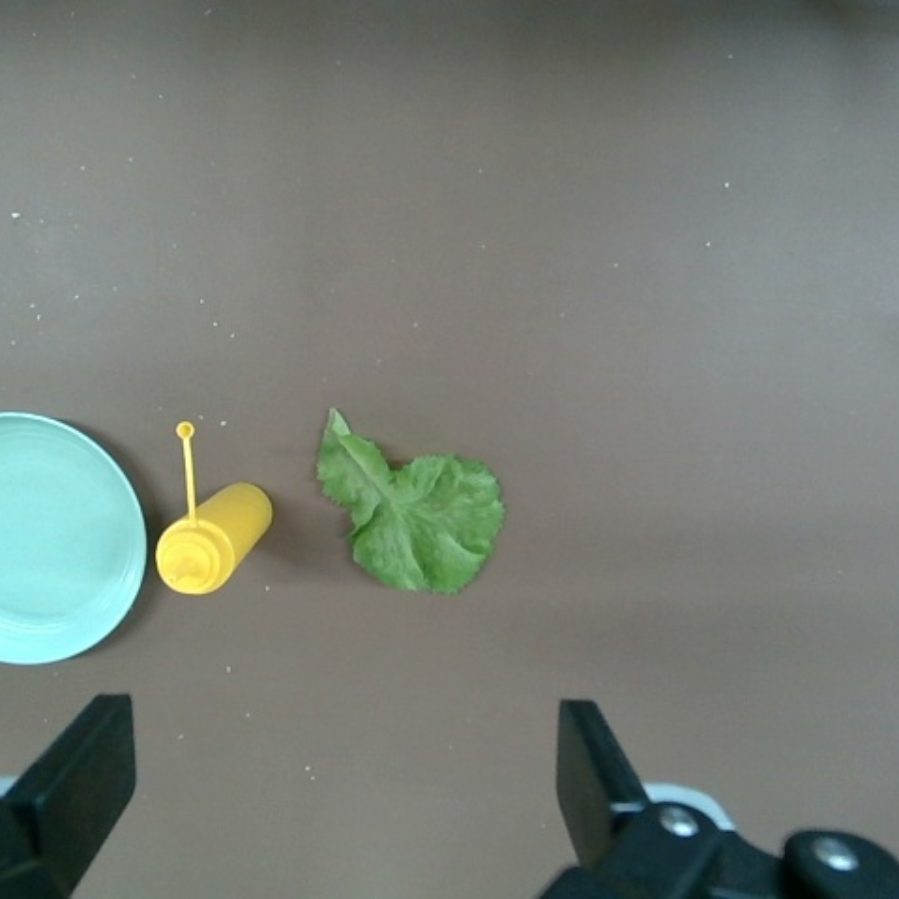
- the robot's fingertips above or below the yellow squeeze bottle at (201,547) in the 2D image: below
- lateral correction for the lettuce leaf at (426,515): right
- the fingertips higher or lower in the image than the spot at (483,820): higher
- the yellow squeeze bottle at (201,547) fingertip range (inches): 11
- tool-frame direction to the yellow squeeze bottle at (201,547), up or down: down
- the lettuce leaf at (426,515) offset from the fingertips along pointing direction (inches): 16
